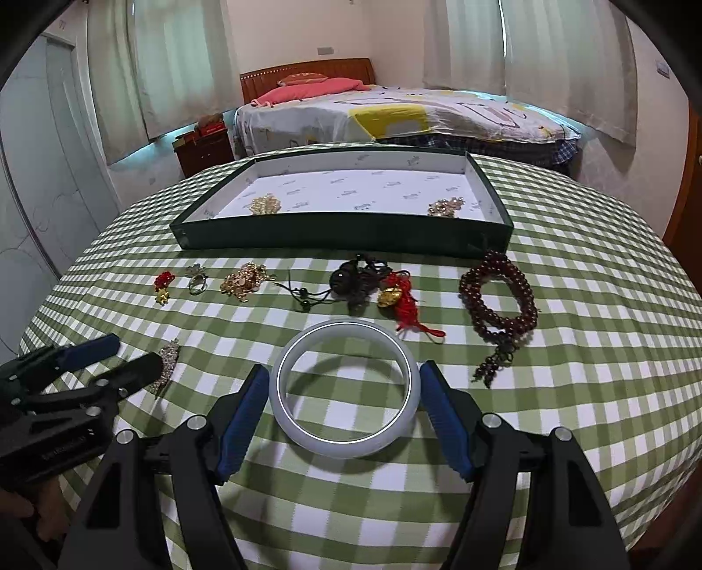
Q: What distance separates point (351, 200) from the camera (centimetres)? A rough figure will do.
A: Roughly 29 cm.
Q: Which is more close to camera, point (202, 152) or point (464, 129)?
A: Point (464, 129).
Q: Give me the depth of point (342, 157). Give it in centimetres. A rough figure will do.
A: Roughly 36 cm.
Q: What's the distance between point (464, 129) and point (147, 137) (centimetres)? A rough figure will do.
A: Roughly 240 cm.
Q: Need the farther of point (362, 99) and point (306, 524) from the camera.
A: Point (362, 99).
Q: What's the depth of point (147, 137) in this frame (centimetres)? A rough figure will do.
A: Roughly 153 cm.
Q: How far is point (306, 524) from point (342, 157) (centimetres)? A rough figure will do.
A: Roughly 41 cm.
